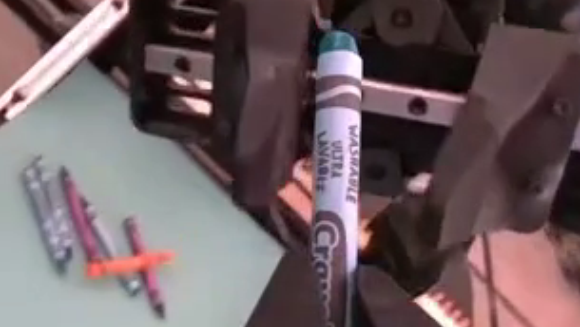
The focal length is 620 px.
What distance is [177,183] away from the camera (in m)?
0.60

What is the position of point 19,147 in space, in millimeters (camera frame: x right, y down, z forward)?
(-213, -12, 482)

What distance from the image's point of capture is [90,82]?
1.915ft

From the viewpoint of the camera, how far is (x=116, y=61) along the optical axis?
0.59m

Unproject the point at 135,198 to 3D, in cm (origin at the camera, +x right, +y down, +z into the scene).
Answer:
(-13.6, 3.2, 54.5)

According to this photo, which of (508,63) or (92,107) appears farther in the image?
(92,107)

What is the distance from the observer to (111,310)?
462 millimetres

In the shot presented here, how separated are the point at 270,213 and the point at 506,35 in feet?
1.59

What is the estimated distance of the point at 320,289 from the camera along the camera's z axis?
9.5 centimetres

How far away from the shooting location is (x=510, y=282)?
346.1 centimetres

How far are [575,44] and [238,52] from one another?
101 millimetres

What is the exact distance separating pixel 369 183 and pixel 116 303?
11.93 inches

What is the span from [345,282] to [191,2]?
0.15 metres

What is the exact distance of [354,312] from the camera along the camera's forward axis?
0.09 metres

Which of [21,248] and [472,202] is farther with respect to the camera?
[21,248]

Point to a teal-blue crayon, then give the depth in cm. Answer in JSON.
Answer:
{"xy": [329, 172], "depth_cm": 11.3}

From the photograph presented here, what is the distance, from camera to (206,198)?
61.7 centimetres

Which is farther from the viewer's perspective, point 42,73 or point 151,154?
point 151,154
